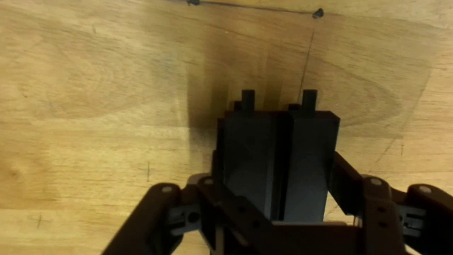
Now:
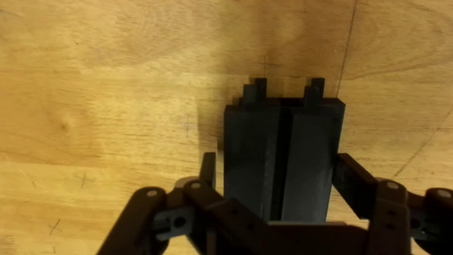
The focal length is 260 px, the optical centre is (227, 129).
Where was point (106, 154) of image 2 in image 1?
[63, 198]
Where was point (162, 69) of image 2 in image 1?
[120, 122]
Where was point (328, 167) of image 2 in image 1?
moved
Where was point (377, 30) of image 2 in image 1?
[323, 94]
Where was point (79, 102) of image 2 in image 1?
[31, 151]
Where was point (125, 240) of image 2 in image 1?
on the gripper
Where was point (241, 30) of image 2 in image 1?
[200, 90]
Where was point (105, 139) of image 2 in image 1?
[62, 184]
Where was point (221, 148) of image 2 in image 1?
hidden
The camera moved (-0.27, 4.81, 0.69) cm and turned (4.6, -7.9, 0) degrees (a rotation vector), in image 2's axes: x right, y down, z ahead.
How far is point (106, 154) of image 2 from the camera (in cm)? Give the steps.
Same point in image 1: (63, 198)
Lens distortion: small
With the camera's turn undone = (63, 198) rotated by (-4.6, 7.9, 0) degrees = (106, 215)
Disparity in y = 215 - 154 = 61 px
Pixels from centre = 215 - 129 = 86 px
Depth = (focal length * move down - pixels from centre * move ahead) / disparity = (260 * 4.81 - 86 * 0.69) / 61 = (1250.6 - 59.34) / 61 = 1191.26 / 61 = 19.5 cm
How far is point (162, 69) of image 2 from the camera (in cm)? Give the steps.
Same point in image 1: (120, 122)
Lens distortion: small
With the camera's turn undone = (120, 122) rotated by (-4.6, 7.9, 0) degrees = (160, 143)
Disparity in y = 143 - 69 = 74 px
Pixels from centre = 143 - 129 = 14 px
Depth = (focal length * move down - pixels from centre * move ahead) / disparity = (260 * 4.81 - 14 * 0.69) / 74 = (1250.6 - 9.66) / 74 = 1240.94 / 74 = 16.8 cm
